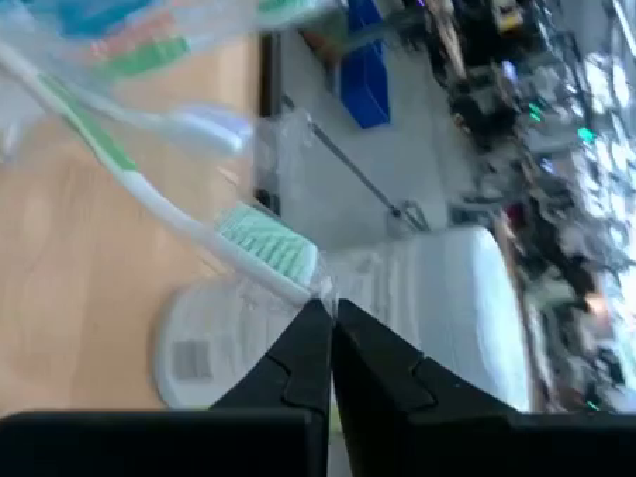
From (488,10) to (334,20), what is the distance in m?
2.331

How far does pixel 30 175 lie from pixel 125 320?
105 millimetres

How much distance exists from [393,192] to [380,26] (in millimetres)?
1220

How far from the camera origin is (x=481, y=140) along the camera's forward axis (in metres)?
4.974

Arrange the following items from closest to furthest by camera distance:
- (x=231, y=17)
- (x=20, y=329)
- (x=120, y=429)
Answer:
(x=120, y=429)
(x=231, y=17)
(x=20, y=329)

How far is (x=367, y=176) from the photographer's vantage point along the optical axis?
3.204 metres

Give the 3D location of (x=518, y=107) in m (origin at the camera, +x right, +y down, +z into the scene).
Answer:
(2.046, -1.343, 4.792)

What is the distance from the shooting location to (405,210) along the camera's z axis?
3.735 m

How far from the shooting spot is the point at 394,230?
3.462 meters

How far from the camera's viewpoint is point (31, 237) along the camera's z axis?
0.786ft

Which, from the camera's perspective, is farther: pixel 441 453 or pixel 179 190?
pixel 179 190

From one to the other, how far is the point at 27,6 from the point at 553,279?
286.2 cm

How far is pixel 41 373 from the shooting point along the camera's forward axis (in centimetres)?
22.9

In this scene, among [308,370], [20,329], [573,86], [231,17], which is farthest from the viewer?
[573,86]

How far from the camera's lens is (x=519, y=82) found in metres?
4.826

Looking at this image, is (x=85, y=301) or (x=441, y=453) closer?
(x=441, y=453)

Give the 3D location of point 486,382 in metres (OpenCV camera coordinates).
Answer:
(0.071, 0.061, 0.198)

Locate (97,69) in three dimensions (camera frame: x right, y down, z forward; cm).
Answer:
(-9.9, -7.6, 19.5)

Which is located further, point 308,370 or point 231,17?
point 231,17

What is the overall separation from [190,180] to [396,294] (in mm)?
216

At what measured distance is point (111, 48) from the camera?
19.4cm

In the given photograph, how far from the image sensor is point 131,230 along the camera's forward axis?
302 mm

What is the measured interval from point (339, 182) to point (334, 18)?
3.495 feet
